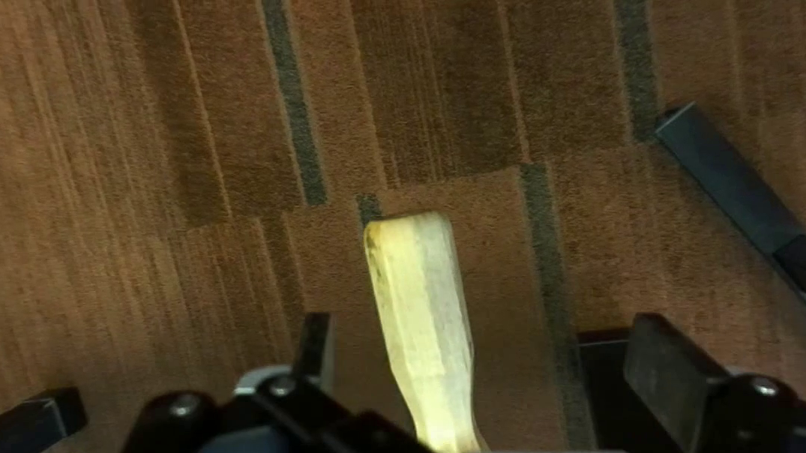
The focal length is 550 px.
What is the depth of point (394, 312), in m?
0.221
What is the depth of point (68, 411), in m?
1.399
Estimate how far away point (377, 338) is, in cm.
115.7
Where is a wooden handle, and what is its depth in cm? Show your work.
Pixel: (409, 241)
Endpoints: (386, 345), (469, 330)
Apparent size = √((469 - 386)² + (345 - 330)²) = 84 px
Actual size ≈ 3.5 cm
Depth = focal length × actual size / apparent size = 550 × 3.5 / 84 = 22.9 cm
